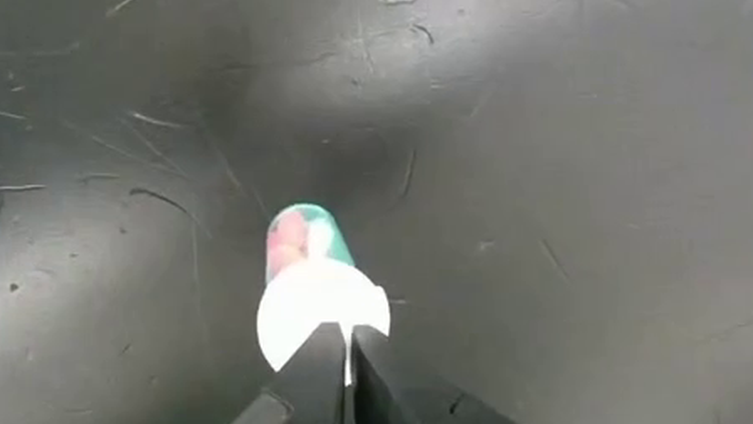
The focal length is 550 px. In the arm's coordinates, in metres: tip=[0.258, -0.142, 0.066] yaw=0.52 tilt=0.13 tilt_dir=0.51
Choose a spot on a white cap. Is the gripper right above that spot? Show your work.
White cap: pixel (298, 307)
Where the gripper would land: (304, 238)
Gap right in the image ≈ -0.010 m
Gap up in the image ≈ 0.005 m (measured in the arm's xy plane; from this camera angle, the point appears below the landing spot)
Image right, in the arm's axes = (cos(yaw), sin(yaw)) = (cos(0.52), sin(0.52)) = (0.868, 0.497)
Image up, in the arm's axes = (-sin(yaw), cos(yaw)) = (-0.497, 0.868)
Move = gap right · image right + gap up · image up = -0.010 · (0.868, 0.497) + 0.005 · (-0.497, 0.868) = (-0.011, -0.001) m
Target = tip + move = (0.258, -0.142) + (-0.011, -0.001) = (0.247, -0.143) m
Length of the move = √((-0.011)² + (-0.001)²) = 0.011 m
Lined up (within 0.02 m)? 0.011 < 0.02, so yes
